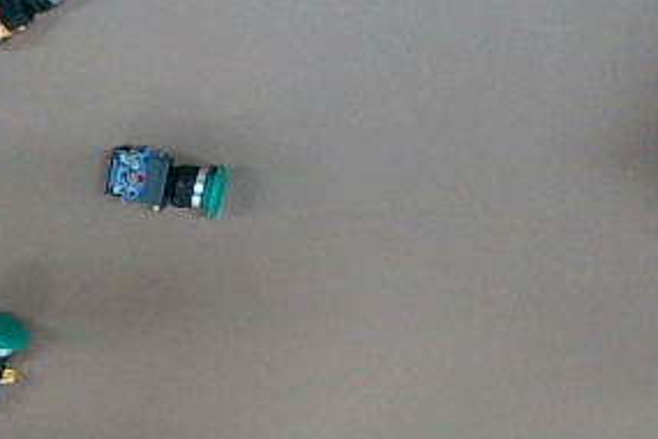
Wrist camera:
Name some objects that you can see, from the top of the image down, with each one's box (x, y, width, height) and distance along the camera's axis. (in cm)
- small motor with green cap: [106, 146, 123, 74], 60.8 cm
- black plastic part: [166, 164, 35, 44], 61.8 cm

